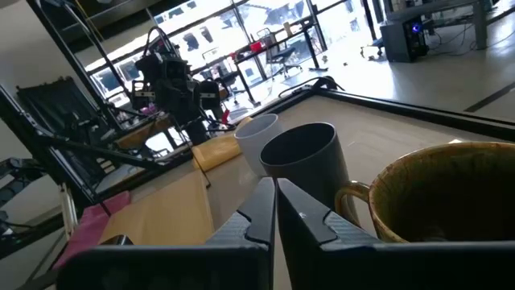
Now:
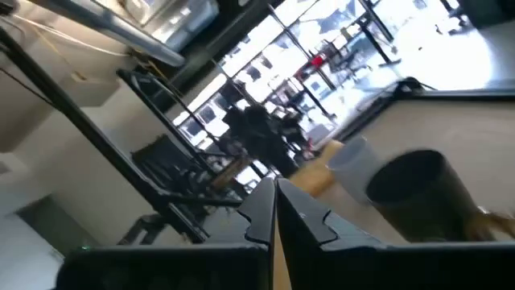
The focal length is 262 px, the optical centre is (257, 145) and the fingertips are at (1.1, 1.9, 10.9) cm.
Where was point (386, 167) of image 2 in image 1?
[283, 134]
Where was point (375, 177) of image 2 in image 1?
[271, 142]
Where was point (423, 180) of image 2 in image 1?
[313, 151]
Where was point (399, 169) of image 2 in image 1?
[295, 137]
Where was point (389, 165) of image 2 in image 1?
[286, 133]
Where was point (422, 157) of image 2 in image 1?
[317, 128]
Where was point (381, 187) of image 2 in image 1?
[275, 152]
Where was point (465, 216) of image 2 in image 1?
[337, 185]
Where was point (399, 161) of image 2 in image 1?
[296, 130]
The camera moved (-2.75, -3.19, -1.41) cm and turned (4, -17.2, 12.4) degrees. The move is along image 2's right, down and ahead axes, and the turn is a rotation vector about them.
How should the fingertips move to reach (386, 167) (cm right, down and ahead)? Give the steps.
Match in image 1: (283, 134)
Lens distortion: small
Without the rotation = (283, 134) rotated by (-4, 17.2, -12.4) degrees = (366, 137)
Parallax in y = 137 - 167 = -30 px
Pixels from centre = 137 - 145 = -8 px
Depth = (focal length * move down - pixels from centre * move ahead) / parallax = (262 * (-3.19) - (-8) * (-1.41)) / (-30) = (-835.78 - 11.28) / (-30) = -847.06 / (-30) = 28.2 cm
Right of the camera = (x - centre x) * depth / focal length = (386 - 257) * 28.2 / 262 = 13.9 cm
Down from the camera = (y - centre y) * depth / focal length = (167 - 145) * 28.2 / 262 = 2.4 cm
From the fingertips = (right, down, depth) - fingertips = (13.9, 2.4, 28.2) - (1.1, 1.9, 10.9) = (12.8, 0.5, 17.3) cm
Would the fingertips close on that exact spot? no
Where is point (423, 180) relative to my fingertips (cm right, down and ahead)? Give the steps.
Match in image 1: (313, 151)
Lens distortion: small
Without the rotation = (313, 151) rotated by (-4, 17.2, -12.4) degrees = (406, 148)
Parallax in y = 148 - 180 = -32 px
Pixels from centre = 148 - 145 = 3 px
Depth = (focal length * move down - pixels from centre * move ahead) / parallax = (262 * (-3.19) - 3 * (-1.41)) / (-32) = (-835.78 - (-4.23)) / (-32) = -831.55 / (-32) = 26.0 cm
Right of the camera: about 16.7 cm
Down from the camera: about 3.4 cm
From the fingertips = (right, down, depth) - fingertips = (16.7, 3.4, 26.0) - (1.1, 1.9, 10.9) = (15.6, 1.5, 15.1) cm
Would the fingertips close on that exact spot? no
